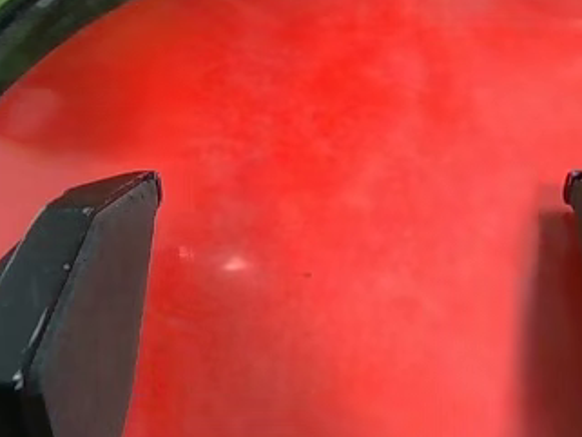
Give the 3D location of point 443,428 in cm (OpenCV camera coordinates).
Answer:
(2.0, 2.8, 9.8)

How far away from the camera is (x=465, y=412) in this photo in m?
0.10

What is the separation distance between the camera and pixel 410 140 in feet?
0.40

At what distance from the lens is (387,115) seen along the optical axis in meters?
0.12

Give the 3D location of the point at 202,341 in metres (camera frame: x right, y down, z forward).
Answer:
(-0.013, 0.018, 0.108)

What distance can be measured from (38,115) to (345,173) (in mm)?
59

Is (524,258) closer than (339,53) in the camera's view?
Yes

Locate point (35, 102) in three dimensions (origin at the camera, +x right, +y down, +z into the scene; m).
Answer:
(-0.048, -0.022, 0.135)

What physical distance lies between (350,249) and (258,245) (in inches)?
0.57

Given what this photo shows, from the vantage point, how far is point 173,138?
0.13 m

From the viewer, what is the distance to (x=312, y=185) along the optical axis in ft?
0.39

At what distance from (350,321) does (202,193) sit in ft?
0.11

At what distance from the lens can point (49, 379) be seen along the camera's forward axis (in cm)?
6.4

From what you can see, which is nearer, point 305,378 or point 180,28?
point 305,378

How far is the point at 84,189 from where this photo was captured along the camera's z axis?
0.308ft

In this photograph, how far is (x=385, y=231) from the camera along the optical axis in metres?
0.11

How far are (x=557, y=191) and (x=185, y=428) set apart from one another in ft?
0.22

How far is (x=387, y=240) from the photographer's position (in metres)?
0.11

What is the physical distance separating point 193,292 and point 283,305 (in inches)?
0.56
